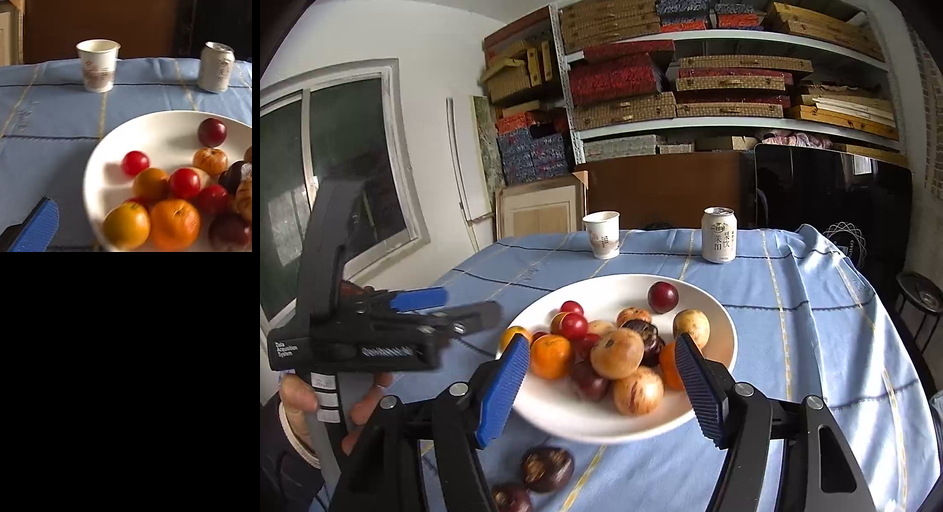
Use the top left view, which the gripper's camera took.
What would you say the width of the paper cup near (98, 65) is? Tell me briefly.

That'd be about 0.063 m.

Looking at this photo, what's the depth of the can near (216, 66)? Tell me briefly.

Approximately 0.439 m.

